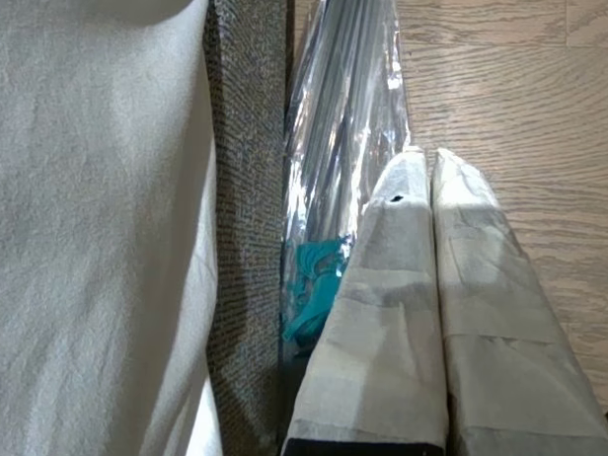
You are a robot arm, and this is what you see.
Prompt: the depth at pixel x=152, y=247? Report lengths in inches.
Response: 8.1

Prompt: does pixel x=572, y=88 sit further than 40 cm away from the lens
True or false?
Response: true

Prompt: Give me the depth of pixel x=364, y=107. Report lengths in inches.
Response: 23.1

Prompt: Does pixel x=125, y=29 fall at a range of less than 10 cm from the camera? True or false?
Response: false

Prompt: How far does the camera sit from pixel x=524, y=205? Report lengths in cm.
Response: 58.8

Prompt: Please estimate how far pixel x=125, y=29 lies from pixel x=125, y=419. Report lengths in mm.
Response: 122

